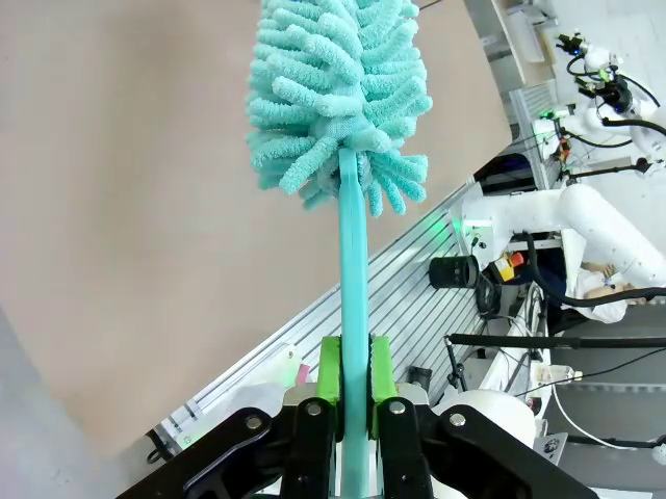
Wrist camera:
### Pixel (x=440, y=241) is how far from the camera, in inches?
37.3

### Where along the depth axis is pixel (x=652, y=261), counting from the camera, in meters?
0.666

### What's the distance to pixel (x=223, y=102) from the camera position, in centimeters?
38.5

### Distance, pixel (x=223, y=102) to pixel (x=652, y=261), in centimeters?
94.3

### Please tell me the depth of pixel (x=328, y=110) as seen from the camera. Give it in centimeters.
12.7

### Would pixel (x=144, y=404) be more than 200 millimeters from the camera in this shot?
yes

